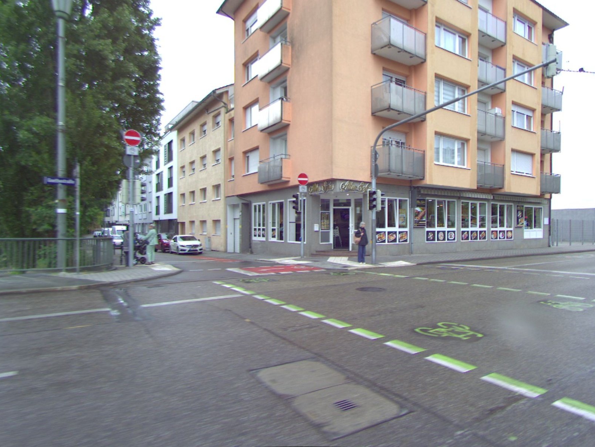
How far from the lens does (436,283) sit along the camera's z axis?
31.8 feet

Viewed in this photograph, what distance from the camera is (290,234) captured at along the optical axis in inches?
818

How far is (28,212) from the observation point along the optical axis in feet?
46.9

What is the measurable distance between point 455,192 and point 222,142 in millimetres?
17067

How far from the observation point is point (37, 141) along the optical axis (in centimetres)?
1334

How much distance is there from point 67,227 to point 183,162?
79.5ft

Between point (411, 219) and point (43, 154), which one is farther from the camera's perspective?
point (411, 219)

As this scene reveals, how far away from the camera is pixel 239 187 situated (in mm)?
25049

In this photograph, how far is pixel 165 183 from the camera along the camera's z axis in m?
43.6

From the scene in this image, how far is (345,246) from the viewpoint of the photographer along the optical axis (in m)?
18.8

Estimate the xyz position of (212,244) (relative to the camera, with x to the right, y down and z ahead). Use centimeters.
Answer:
(-700, 162, 3019)

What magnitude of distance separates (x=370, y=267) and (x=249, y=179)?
12117 mm

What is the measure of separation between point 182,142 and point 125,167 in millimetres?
22653

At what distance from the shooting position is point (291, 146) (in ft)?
63.6

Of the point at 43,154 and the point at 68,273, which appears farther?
the point at 43,154

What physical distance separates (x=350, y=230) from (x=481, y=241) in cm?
1041

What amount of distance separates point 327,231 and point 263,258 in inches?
144

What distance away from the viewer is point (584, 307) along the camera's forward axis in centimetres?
668

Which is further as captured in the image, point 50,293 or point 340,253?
point 340,253

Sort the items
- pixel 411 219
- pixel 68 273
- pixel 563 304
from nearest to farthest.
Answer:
pixel 563 304, pixel 68 273, pixel 411 219

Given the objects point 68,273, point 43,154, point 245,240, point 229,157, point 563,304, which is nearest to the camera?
point 563,304

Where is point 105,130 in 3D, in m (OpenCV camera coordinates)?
(-7.22, -3.37, 13.93)

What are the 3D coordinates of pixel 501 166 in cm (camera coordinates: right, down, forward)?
(1290, -346, 2293)
